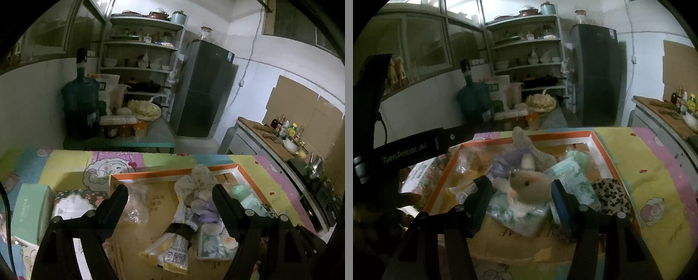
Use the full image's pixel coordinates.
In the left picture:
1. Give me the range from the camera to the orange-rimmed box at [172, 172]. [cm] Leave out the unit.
24.2
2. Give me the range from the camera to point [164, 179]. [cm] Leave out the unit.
24.8
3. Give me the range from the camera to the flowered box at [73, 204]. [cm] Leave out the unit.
11.8
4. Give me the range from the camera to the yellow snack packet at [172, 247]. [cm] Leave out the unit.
12.9
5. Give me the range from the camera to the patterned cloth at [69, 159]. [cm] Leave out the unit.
23.9
